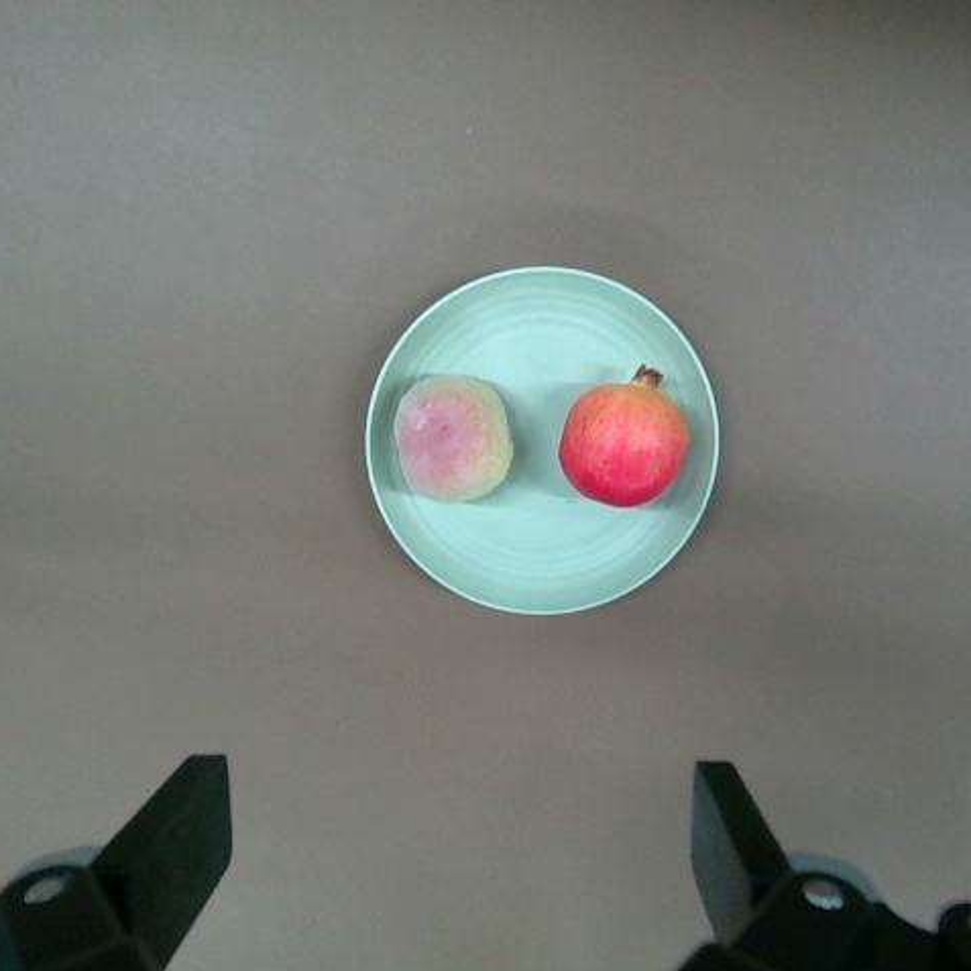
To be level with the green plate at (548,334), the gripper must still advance 14.2 inches.
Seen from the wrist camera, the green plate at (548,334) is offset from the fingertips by 1.3 inches to the right.
